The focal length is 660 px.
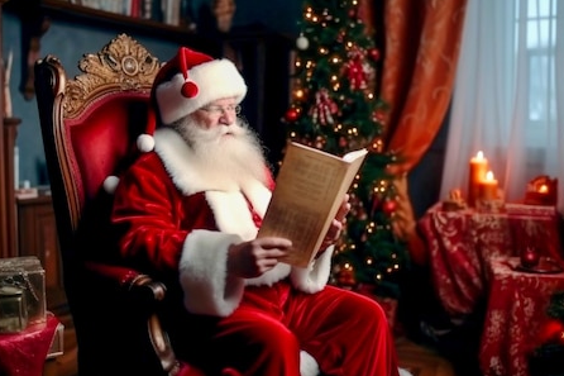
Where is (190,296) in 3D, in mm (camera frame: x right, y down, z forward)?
(-226, 268, 1603)

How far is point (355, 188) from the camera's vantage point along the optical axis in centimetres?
337

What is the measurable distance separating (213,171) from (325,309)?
51cm

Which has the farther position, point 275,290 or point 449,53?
point 449,53

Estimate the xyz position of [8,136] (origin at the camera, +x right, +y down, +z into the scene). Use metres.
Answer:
(-1.30, -0.25, 3.06)

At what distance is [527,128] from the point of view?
3.38 metres

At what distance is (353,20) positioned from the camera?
11.5ft

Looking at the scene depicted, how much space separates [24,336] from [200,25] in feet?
11.1

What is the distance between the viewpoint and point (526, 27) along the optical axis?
333 centimetres

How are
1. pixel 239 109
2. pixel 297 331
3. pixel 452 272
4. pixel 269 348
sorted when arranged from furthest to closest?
pixel 452 272 > pixel 239 109 > pixel 297 331 > pixel 269 348

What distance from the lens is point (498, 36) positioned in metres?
3.43

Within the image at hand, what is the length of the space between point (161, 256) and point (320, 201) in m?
0.44

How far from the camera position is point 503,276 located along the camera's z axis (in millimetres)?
2742

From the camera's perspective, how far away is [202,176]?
188cm

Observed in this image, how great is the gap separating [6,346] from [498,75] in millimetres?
2754

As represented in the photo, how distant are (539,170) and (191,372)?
2.45 meters

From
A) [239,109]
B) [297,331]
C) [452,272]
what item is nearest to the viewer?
[297,331]

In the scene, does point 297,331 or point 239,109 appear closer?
point 297,331

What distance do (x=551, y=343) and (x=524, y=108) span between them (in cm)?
126

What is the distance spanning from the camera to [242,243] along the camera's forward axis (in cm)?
159

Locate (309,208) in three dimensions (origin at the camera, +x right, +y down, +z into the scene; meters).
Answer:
(0.06, 0.05, 1.53)

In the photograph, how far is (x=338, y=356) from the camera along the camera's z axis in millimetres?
1690

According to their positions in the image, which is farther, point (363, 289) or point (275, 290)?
point (363, 289)
